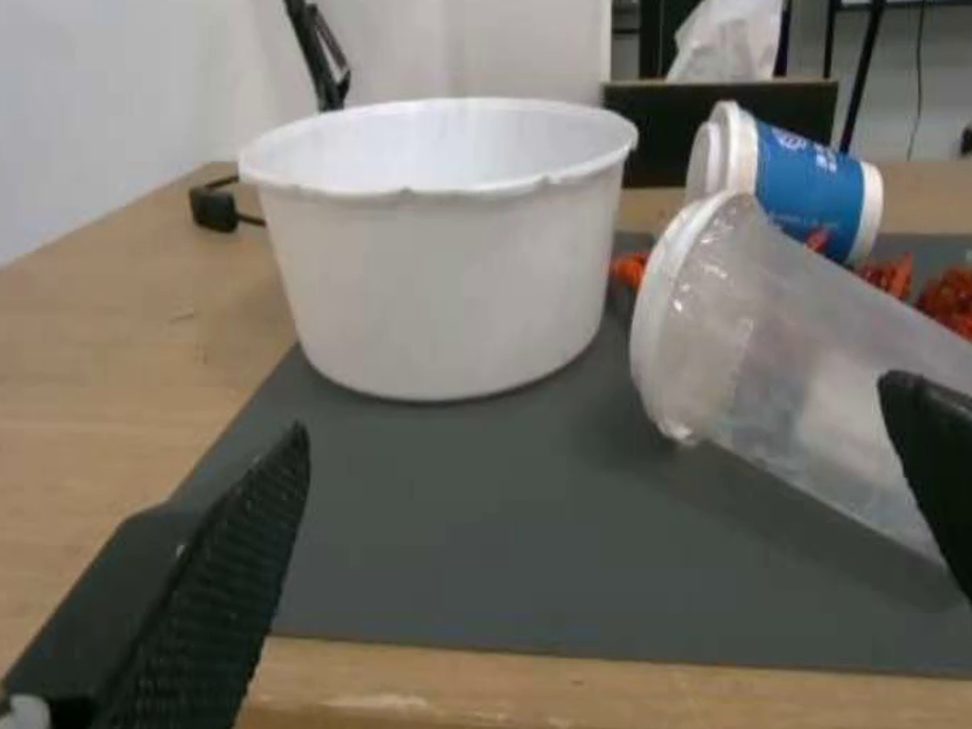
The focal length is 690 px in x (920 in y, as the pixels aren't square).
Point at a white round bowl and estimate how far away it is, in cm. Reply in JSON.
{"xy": [448, 242], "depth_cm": 31.7}
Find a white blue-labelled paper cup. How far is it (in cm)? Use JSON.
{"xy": [794, 182], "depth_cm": 46.0}
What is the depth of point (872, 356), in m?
0.243
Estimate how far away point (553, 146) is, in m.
0.481
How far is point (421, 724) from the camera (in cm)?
21.0
